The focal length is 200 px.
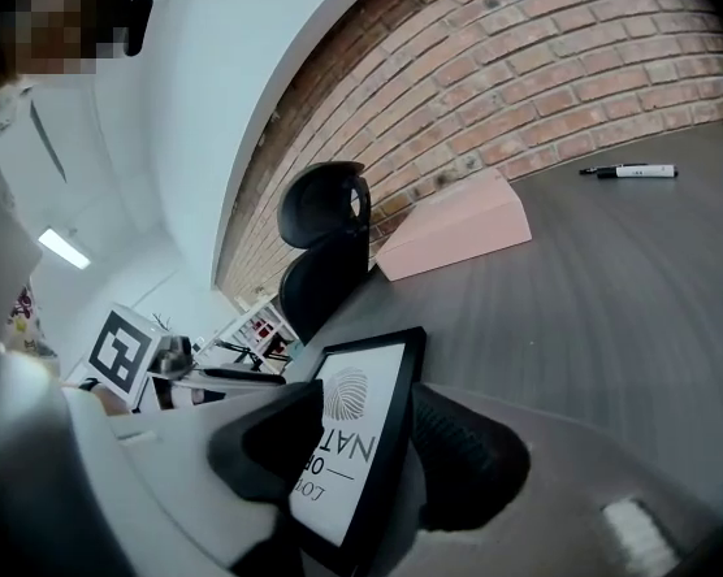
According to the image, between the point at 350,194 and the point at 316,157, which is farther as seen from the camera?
the point at 316,157

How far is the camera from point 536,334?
0.117m

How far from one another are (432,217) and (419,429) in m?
0.320

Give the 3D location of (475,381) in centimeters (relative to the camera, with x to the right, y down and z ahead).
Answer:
(8.2, 6.8, 12.3)

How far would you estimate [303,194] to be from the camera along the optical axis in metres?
0.358

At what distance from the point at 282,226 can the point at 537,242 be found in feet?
1.341

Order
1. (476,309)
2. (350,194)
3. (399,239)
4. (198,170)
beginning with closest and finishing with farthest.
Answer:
1. (476,309)
2. (399,239)
3. (350,194)
4. (198,170)

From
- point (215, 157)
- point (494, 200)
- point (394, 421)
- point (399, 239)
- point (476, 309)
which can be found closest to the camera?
point (394, 421)

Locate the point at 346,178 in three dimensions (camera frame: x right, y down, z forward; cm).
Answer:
(-3.4, -24.7, 40.9)

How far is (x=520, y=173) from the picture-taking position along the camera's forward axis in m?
0.382

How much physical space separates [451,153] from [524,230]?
0.392m

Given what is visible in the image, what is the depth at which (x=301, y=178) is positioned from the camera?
32.8 centimetres

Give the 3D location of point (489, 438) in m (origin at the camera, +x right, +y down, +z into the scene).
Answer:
(0.044, 0.053, 0.051)

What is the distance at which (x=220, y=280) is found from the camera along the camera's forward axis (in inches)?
106.66

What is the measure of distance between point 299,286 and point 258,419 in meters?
0.291

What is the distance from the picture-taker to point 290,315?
0.350m

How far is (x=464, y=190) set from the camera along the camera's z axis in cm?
34.8

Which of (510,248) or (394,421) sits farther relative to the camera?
(510,248)

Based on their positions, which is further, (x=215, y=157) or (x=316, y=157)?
(x=215, y=157)

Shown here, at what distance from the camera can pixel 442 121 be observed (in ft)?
1.330

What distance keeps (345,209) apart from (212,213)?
1.251 meters

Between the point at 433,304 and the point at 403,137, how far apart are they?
52.6 cm

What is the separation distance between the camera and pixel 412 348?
0.175 m
